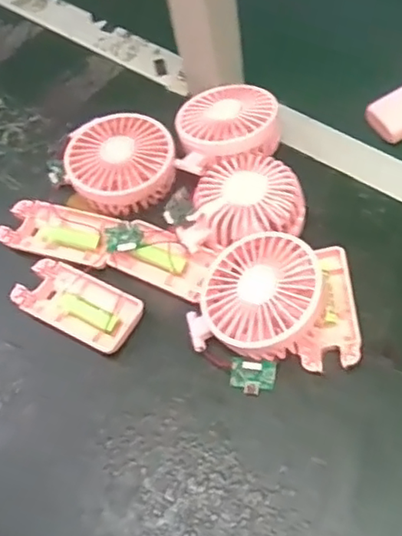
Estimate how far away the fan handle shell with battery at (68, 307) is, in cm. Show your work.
Opposite edges: (16, 284), (125, 341)
Actual size ≈ 9.2 cm
Size in the image = sqrt((125 - 16)^2 + (341 - 284)^2) = 123 px
Focal length ≈ 600 px
Depth = focal length * actual size / size in the image = 600 * 9.2 / 123 = 44.9 cm
